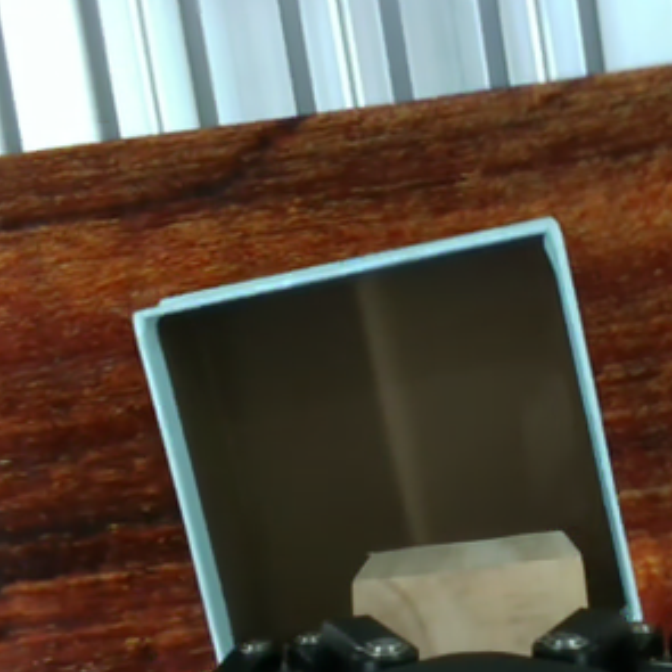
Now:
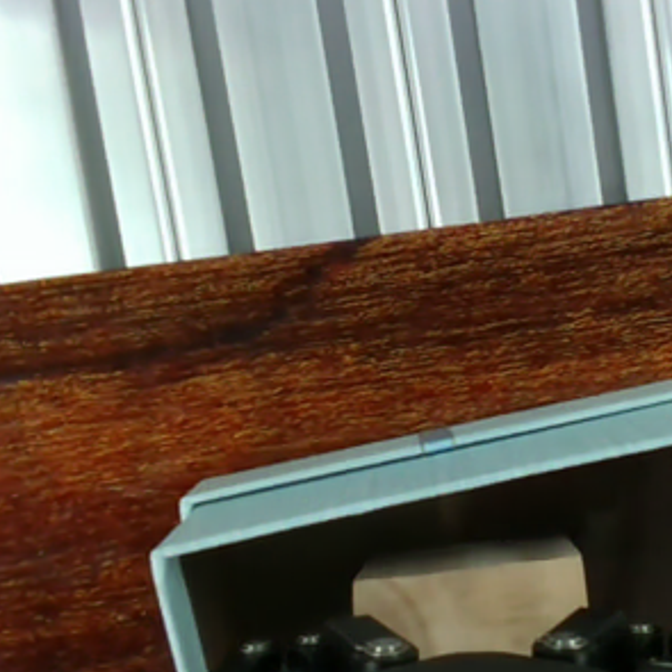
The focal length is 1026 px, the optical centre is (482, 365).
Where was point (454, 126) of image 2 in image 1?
[373, 28]
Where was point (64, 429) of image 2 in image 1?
[74, 264]
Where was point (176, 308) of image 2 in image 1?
[159, 170]
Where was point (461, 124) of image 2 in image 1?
[378, 26]
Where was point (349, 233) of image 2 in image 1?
[292, 112]
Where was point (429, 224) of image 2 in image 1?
[354, 104]
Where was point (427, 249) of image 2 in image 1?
[352, 124]
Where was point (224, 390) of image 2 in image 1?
[196, 234]
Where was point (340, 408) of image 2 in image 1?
[287, 248]
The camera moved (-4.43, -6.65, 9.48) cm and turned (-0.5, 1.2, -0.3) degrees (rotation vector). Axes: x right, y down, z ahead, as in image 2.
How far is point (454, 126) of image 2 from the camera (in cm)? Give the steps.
Same point in image 1: (373, 28)
Lens distortion: small
Without the rotation = (373, 28) rotated by (0.5, -1.2, 0.3) degrees = (353, 17)
Disparity in y = 17 - 126 = -109 px
Pixels from centre = 17 - 365 = -348 px
Depth = (focal length * move down - pixels from centre * move ahead) / disparity = (1026 * (-6.65) - (-348) * 9.48) / (-109) = (-6822.9 - (-3299.04)) / (-109) = -3523.86 / (-109) = 32.3 cm
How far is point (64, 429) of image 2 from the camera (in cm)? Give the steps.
Same point in image 1: (74, 264)
Lens distortion: small
Without the rotation = (74, 264) rotated by (0.5, -1.2, 0.3) degrees = (49, 252)
Disparity in y = 252 - 429 = -177 px
Pixels from centre = 252 - 365 = -113 px
Depth = (focal length * move down - pixels from centre * move ahead) / disparity = (1026 * (-6.65) - (-113) * 9.48) / (-177) = (-6822.9 - (-1071.24)) / (-177) = -5751.66 / (-177) = 32.5 cm
